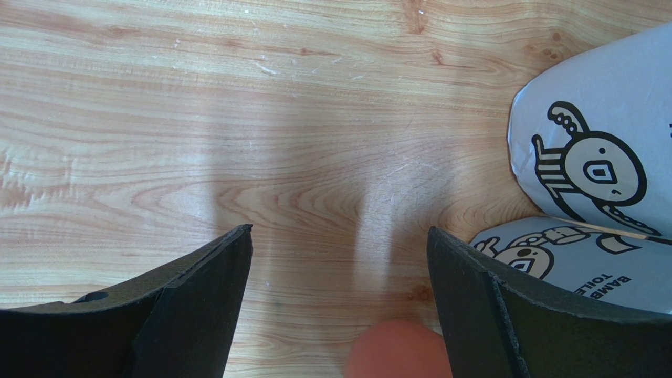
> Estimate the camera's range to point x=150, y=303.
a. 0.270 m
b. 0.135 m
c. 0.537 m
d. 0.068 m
d
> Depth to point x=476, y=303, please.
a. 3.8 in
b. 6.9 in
a
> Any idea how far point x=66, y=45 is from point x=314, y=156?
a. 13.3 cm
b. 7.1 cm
a
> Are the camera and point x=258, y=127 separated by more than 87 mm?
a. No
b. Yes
b
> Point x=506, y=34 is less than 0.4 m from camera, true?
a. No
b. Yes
b
